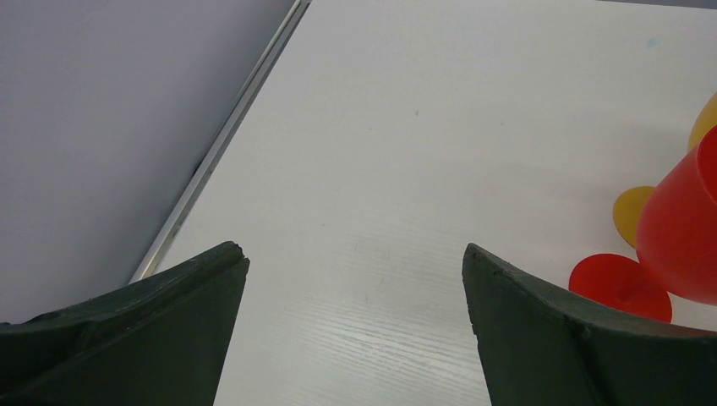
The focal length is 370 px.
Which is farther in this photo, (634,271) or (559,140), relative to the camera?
(559,140)

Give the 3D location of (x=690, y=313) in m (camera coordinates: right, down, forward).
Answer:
(0.255, 0.083, 0.283)

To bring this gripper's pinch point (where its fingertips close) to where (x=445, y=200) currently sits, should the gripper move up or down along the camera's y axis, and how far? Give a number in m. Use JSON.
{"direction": "up", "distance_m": 0.022}

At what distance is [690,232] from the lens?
0.161m

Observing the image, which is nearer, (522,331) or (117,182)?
(522,331)

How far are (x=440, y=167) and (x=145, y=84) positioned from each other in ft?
1.013

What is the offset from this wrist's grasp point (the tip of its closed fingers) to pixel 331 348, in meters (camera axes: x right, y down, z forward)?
(-0.021, 0.098, 0.146)

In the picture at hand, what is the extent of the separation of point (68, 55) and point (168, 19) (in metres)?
0.117

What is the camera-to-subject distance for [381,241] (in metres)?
0.337

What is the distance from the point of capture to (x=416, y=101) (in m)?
0.418

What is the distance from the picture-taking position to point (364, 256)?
331mm

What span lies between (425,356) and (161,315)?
238 millimetres

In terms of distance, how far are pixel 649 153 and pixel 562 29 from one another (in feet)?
0.652

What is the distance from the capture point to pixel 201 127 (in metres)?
0.457

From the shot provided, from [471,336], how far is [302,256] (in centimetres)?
16.0

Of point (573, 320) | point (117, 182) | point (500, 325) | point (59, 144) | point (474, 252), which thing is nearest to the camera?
point (573, 320)

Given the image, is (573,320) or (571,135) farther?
(571,135)

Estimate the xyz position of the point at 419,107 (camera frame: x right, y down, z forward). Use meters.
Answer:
(0.063, -0.112, 0.412)

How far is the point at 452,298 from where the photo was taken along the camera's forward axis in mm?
306

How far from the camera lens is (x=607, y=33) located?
44.3 centimetres

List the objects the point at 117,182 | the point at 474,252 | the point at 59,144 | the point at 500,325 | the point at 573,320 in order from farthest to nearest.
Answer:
the point at 117,182 → the point at 59,144 → the point at 474,252 → the point at 500,325 → the point at 573,320

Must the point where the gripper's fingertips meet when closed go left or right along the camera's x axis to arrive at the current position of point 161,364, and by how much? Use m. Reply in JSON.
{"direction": "left", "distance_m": 0.045}

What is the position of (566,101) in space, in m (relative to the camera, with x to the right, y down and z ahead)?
(0.222, -0.115, 0.397)

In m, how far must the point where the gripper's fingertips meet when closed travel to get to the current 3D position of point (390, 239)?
0.190

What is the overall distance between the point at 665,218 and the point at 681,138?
0.862 ft

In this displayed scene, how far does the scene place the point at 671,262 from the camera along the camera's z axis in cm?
17.6

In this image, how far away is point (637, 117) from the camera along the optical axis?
1.242 ft
